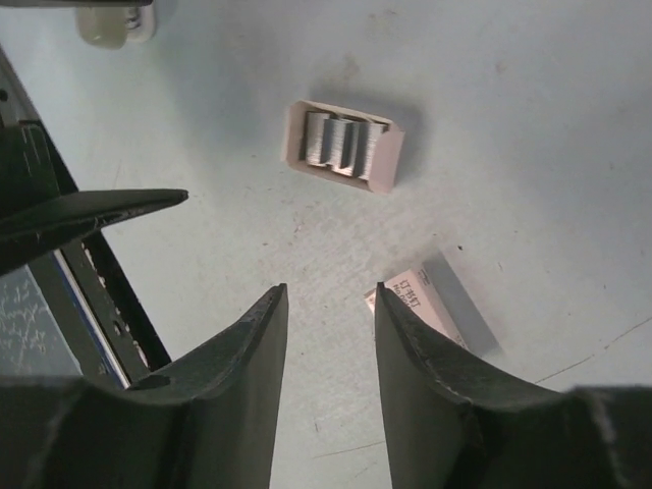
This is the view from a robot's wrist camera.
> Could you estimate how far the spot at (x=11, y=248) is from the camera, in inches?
7.6
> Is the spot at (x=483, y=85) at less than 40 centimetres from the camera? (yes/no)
yes
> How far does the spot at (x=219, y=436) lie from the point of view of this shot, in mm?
60
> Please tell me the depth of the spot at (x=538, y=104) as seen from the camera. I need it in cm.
16.9
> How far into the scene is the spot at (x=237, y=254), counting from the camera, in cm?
28.7
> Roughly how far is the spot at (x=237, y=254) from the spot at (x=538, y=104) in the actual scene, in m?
0.193
